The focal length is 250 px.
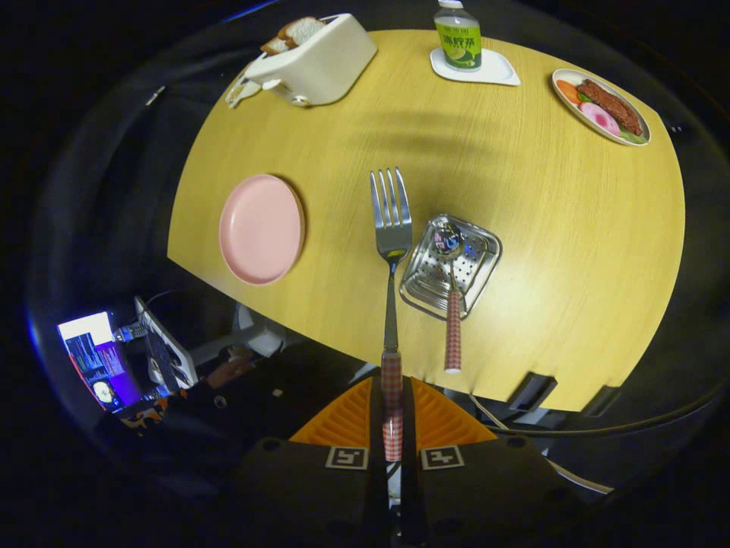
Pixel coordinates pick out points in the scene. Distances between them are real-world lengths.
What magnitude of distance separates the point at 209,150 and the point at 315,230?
0.460 m

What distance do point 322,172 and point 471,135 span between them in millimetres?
228

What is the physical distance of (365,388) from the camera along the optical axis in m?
0.122

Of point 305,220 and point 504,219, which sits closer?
point 504,219

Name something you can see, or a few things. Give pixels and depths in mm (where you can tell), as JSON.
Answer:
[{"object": "table", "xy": [547, 229], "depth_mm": 245}, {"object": "fork", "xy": [391, 229]}, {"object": "spoon", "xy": [451, 304]}, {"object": "plate", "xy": [261, 229], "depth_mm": 411}, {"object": "cutlery holder", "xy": [418, 293]}]

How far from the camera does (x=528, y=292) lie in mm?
267

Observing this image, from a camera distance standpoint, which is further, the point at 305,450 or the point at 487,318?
the point at 487,318

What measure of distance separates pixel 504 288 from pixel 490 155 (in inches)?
7.90

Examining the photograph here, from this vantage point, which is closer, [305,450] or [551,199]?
[305,450]

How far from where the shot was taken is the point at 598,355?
22.7 centimetres

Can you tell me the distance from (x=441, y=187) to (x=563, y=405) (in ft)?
1.427

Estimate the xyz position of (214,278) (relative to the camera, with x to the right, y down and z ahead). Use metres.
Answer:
(-0.347, 0.009, 0.497)

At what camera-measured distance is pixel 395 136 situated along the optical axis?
30.9 cm

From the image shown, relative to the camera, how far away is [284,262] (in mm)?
397

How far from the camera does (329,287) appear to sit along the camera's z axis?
1.240ft

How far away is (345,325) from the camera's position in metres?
0.375

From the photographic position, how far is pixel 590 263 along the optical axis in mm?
225

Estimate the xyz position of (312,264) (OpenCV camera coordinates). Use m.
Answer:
(-0.082, -0.017, 0.386)
